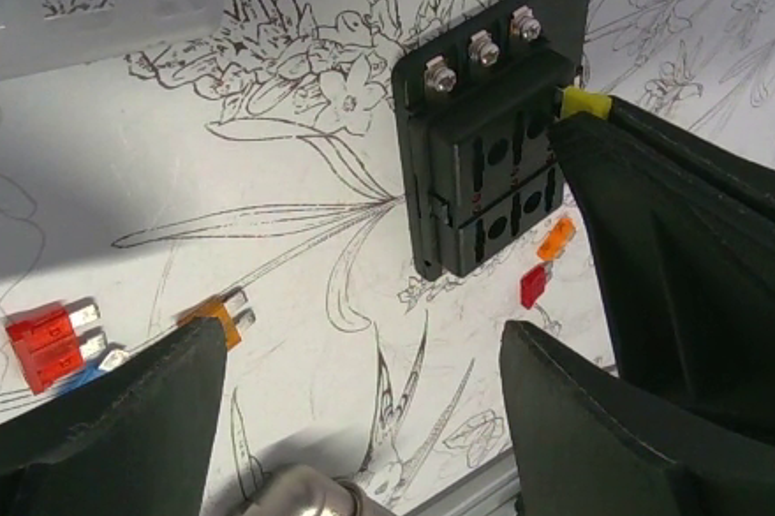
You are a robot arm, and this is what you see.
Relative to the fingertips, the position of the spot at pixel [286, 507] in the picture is lower.
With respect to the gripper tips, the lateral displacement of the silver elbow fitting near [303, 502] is 0.6 in to the left.
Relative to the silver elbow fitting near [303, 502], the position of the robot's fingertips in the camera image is higher.
